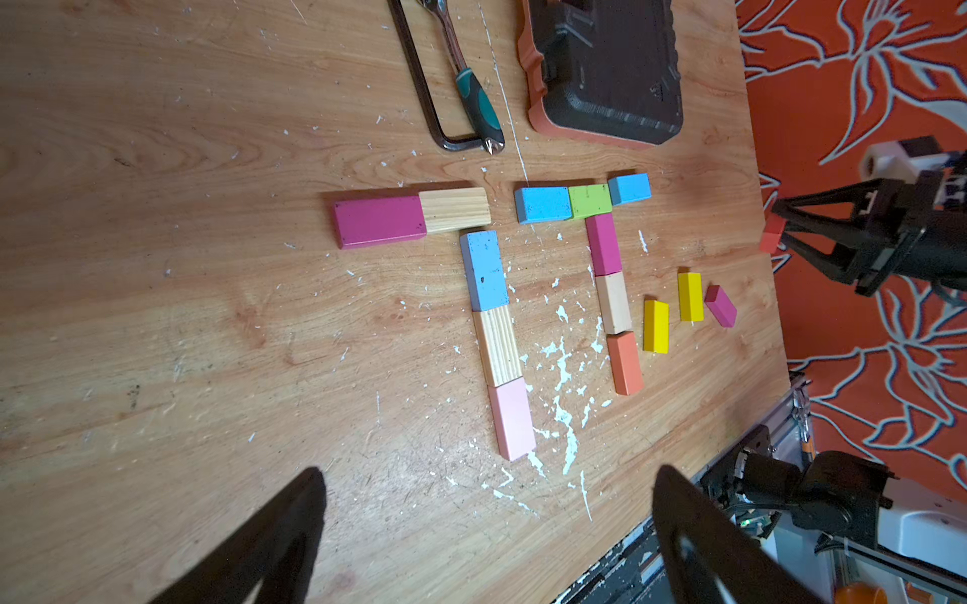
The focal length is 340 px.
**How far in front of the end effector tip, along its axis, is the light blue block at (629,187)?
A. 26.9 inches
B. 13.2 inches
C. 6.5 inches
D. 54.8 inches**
B

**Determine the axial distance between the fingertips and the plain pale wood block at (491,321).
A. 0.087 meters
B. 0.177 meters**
B

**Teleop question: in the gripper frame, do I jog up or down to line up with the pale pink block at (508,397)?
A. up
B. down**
B

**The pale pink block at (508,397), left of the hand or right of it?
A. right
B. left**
A

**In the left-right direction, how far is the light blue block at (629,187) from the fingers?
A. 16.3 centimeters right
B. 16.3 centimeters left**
A

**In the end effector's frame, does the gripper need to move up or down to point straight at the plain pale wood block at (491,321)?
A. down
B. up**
A

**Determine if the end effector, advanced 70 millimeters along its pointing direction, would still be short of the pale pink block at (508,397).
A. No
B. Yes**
B

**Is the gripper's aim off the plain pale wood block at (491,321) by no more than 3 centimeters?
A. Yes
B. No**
B

